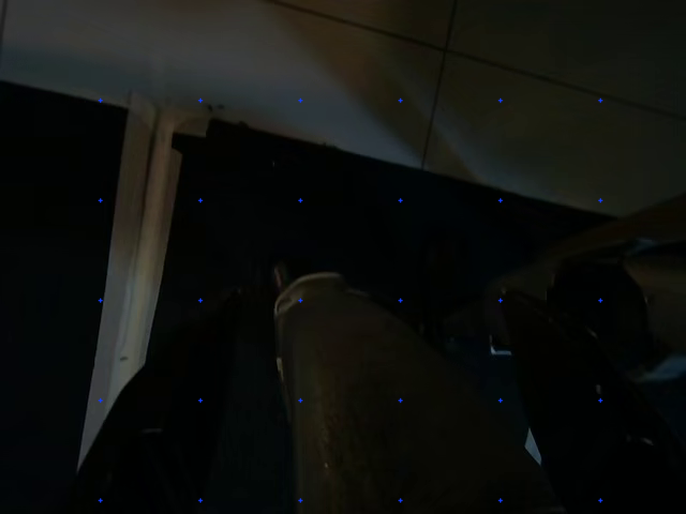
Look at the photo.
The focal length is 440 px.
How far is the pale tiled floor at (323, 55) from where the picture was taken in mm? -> ~566 mm
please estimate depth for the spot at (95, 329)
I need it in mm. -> ~529 mm
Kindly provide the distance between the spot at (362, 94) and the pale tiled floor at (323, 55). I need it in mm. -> ~71 mm
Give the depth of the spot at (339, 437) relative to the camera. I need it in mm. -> ~105 mm
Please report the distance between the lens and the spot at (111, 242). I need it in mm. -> ~524 mm
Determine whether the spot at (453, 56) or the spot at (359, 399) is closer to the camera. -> the spot at (359, 399)
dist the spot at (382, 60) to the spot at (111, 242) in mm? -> ~415 mm
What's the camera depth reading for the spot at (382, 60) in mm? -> ~586 mm
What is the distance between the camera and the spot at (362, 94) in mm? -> ~585 mm
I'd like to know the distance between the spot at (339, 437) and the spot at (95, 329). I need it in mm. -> ~523 mm
